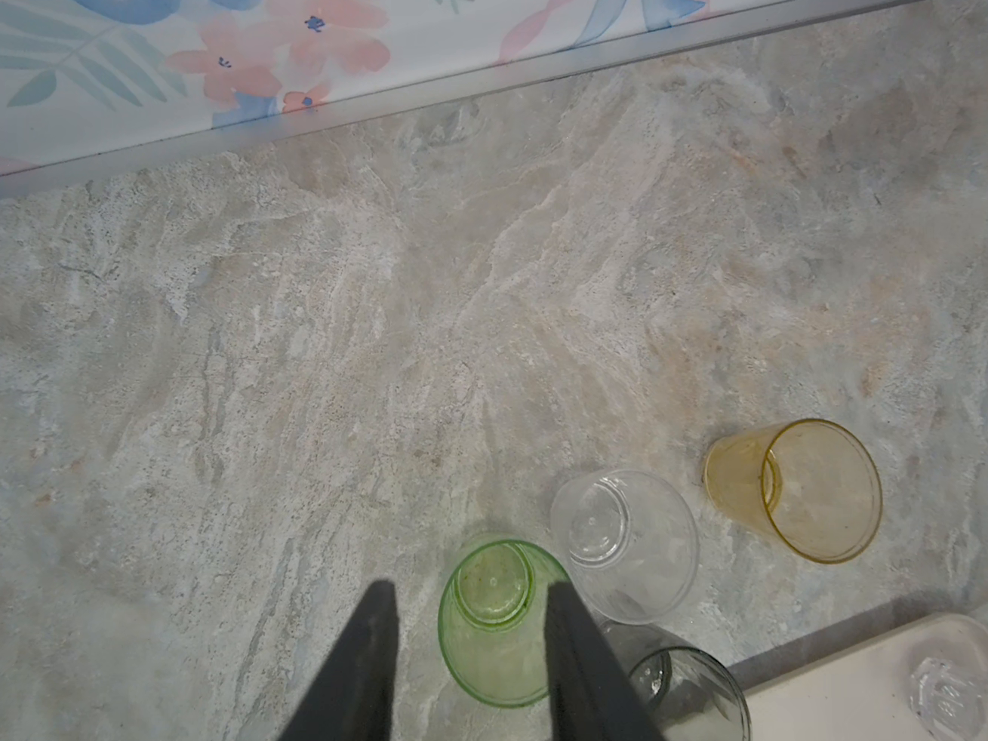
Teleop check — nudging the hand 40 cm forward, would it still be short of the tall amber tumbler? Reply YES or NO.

NO.

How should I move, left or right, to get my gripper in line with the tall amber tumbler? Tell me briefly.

Relative to the gripper, the tall amber tumbler is on the right.

